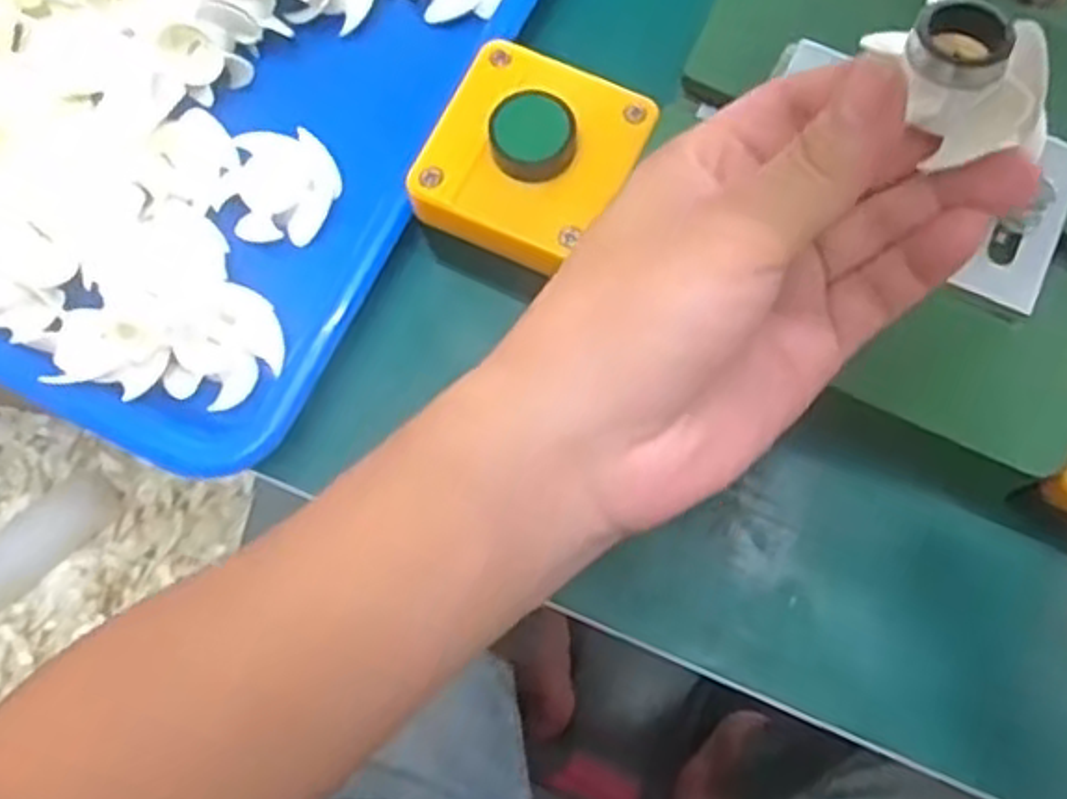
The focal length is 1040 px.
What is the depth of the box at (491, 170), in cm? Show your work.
Endpoints: (570, 65), (482, 250)
Real span ≈ 7.2 cm
Span in pixels = √((570 - 482)² + (250 - 65)²) = 205 px
Depth = focal length · real span / span in pixels = 1040 · 7.2 / 205 = 36.5 cm
